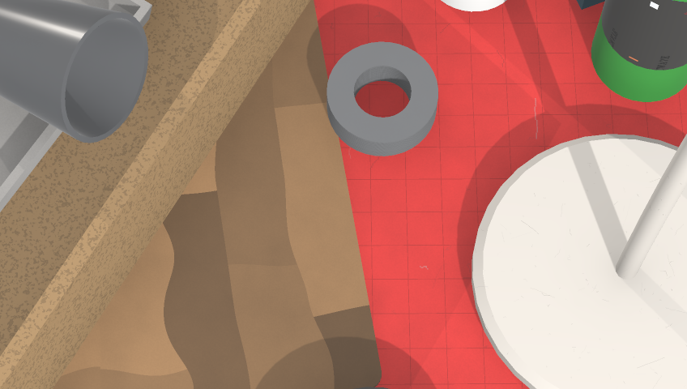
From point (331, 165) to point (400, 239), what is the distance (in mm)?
57

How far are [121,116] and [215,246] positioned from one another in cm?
9.2

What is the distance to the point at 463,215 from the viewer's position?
34.47 inches

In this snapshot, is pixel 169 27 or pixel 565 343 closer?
pixel 565 343

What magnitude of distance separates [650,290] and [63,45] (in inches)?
12.99

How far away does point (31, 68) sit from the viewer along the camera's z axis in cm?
78.2

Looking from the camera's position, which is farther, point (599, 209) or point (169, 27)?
point (169, 27)

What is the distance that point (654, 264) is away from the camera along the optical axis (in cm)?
84.6

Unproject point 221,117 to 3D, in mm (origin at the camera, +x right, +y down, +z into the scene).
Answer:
(-67, -42, 877)

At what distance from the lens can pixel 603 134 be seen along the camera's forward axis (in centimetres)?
88.0

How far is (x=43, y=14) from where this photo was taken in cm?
79.1

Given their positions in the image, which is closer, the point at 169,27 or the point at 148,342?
the point at 148,342

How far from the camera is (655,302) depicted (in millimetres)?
838

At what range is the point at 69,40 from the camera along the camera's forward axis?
773 mm

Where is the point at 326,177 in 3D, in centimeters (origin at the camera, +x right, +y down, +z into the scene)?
(-0.9, -0.9, 88.2)

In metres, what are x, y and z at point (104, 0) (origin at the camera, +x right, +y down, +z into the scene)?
(-0.134, -0.109, 0.890)

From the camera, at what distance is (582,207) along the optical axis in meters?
0.858

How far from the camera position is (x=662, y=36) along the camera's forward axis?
83.1cm

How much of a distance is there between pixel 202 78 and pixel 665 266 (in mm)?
265

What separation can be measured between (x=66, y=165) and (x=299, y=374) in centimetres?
17.7

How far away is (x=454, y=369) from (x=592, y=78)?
0.627 feet
